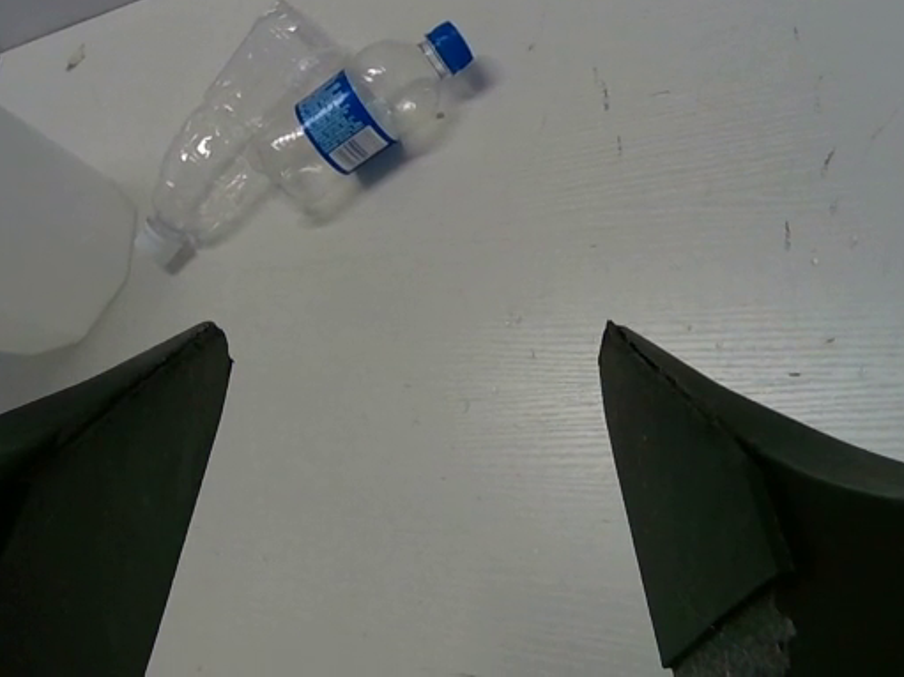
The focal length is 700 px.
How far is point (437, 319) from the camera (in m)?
0.409
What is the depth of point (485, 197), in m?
0.425
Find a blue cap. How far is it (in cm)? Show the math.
Position in the image: (448, 41)
Endpoints: (437, 27), (464, 66)
Span in the image = √((464 − 437)² + (66 − 27)²) = 47 px
Real span ≈ 2.9 cm
Depth = focal length × real span ÷ span in the image = 700 × 2.9 ÷ 47 = 43.2 cm
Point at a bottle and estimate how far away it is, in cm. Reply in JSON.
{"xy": [303, 147], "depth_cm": 46.1}
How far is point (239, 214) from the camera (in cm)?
51.9
